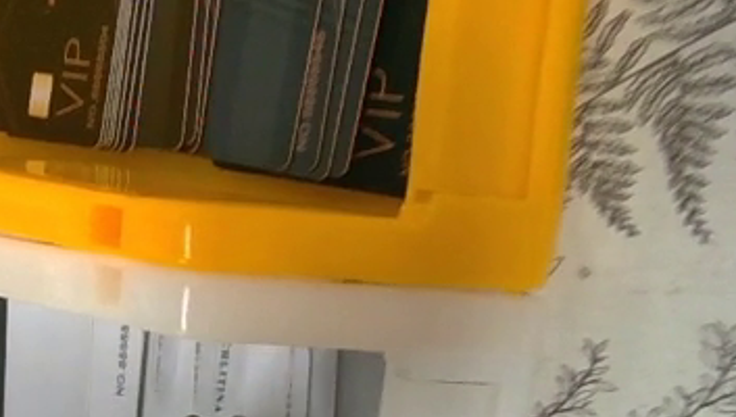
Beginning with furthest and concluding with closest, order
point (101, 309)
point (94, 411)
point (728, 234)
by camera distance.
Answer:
1. point (94, 411)
2. point (728, 234)
3. point (101, 309)

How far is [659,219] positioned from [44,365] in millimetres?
157

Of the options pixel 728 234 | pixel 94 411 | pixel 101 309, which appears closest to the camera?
pixel 101 309

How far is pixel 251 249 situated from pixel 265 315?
0.44 inches

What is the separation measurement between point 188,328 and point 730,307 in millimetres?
103

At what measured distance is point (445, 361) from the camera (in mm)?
156

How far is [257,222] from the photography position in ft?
0.452

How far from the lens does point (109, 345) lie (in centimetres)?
22.3

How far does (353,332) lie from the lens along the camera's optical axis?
147mm

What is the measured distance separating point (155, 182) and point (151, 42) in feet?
0.189

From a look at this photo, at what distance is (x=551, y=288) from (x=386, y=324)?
5.4 centimetres

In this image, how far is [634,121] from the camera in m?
0.187

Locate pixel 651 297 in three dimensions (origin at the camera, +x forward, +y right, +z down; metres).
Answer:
(0.184, 0.054, 0.018)

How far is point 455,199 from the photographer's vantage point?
0.151m

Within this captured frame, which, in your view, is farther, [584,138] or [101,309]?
[584,138]

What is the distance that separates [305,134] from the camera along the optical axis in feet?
0.648

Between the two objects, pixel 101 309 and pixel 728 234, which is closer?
pixel 101 309

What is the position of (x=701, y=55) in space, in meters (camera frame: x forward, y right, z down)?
(0.183, 0.060, -0.027)

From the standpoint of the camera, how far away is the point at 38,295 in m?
0.147

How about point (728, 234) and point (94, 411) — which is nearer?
point (728, 234)

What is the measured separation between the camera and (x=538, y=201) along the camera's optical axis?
156 millimetres

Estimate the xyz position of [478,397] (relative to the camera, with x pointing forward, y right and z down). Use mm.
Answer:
(159, 19, 33)

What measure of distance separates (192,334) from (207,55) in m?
0.092
